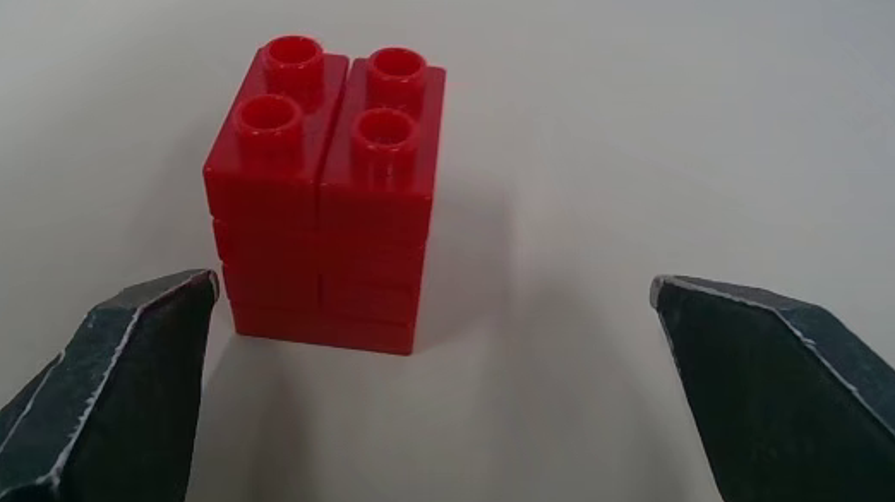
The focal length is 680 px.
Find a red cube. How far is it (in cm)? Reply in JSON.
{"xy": [324, 201], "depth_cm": 9.3}
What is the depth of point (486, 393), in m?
0.11
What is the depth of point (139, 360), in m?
0.07
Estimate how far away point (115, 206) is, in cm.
13.4
